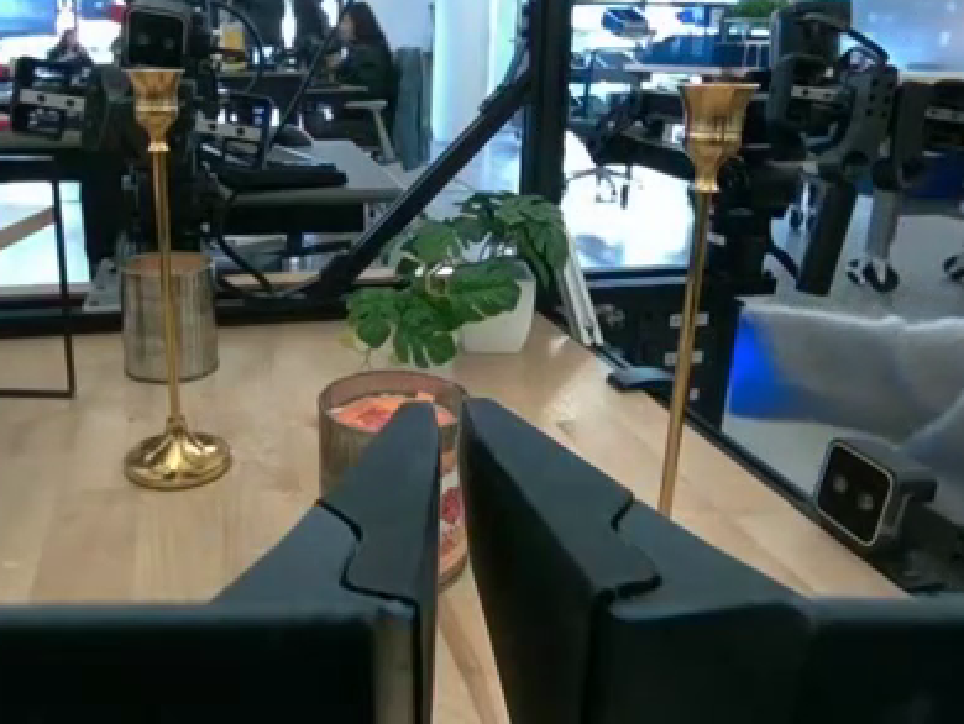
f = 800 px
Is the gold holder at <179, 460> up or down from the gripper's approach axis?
down

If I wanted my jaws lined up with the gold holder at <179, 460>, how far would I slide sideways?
12.6 centimetres left

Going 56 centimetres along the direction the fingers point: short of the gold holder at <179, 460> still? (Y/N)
N

